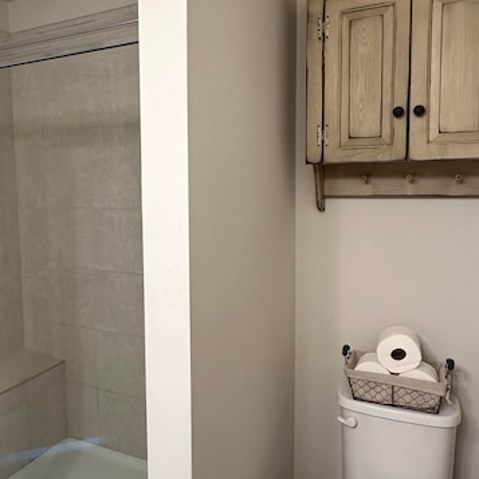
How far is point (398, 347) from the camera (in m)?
1.542
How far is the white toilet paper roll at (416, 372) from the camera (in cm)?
150.7
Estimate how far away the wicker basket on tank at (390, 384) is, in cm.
150.8
